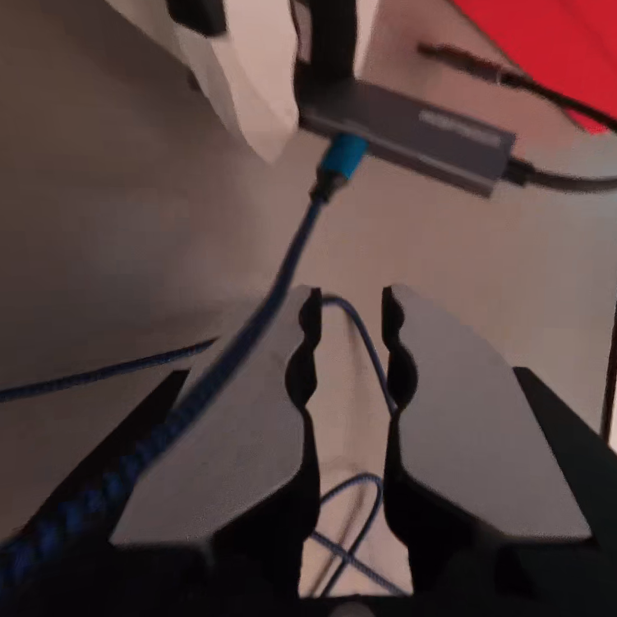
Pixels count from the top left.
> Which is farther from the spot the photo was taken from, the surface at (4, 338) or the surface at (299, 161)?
the surface at (299, 161)
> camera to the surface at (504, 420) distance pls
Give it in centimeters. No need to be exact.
8 centimeters
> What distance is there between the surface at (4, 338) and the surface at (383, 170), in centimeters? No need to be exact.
17 centimeters
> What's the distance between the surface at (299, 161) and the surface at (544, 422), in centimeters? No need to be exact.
16 centimeters
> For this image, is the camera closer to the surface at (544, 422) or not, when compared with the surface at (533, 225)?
yes
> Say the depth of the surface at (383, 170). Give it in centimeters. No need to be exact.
22 centimeters
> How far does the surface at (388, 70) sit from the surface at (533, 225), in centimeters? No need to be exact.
14 centimeters
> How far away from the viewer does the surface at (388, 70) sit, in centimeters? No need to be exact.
23 centimeters
